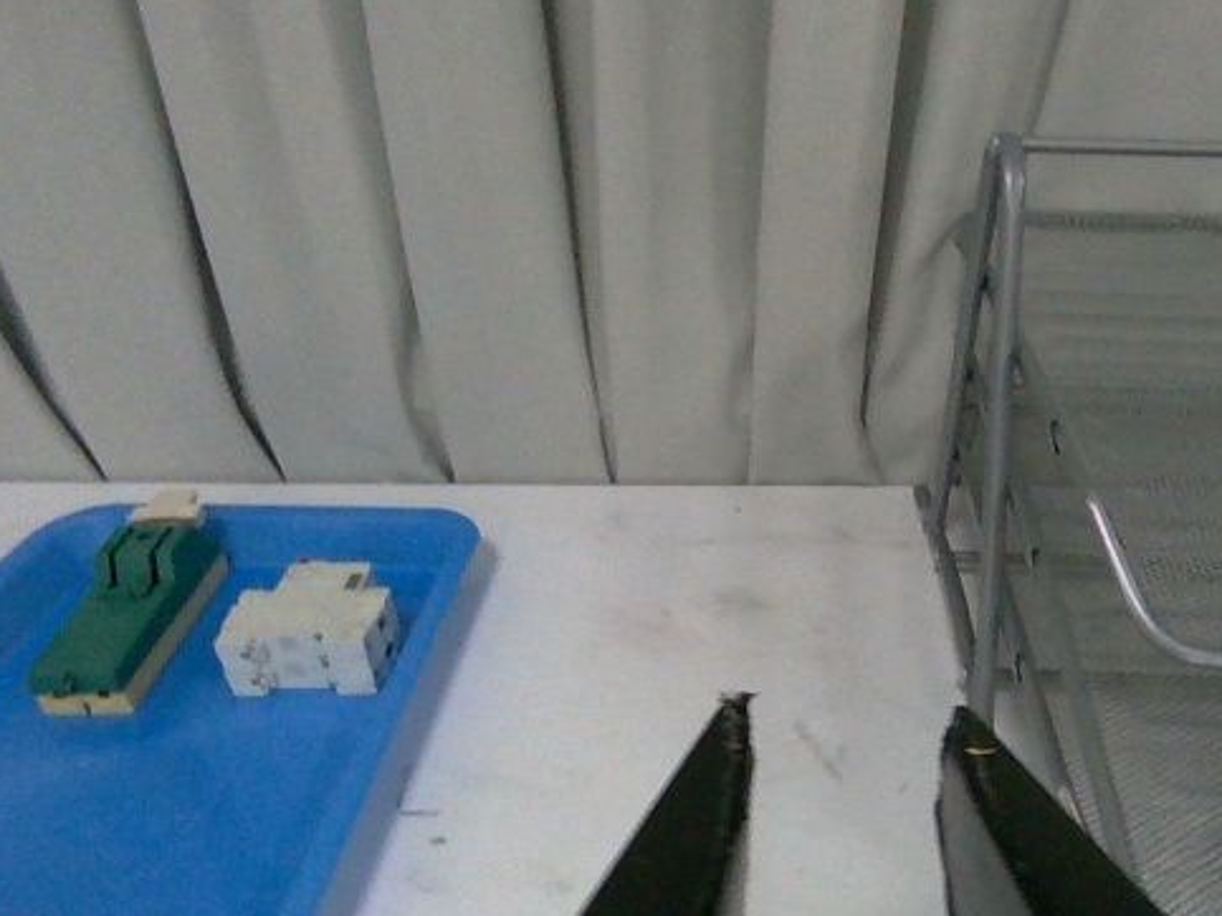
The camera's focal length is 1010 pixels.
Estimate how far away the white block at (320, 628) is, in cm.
47.7
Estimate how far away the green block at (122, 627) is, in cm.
51.7
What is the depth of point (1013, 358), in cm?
41.9
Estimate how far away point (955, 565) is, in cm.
58.5
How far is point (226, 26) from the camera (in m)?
0.500
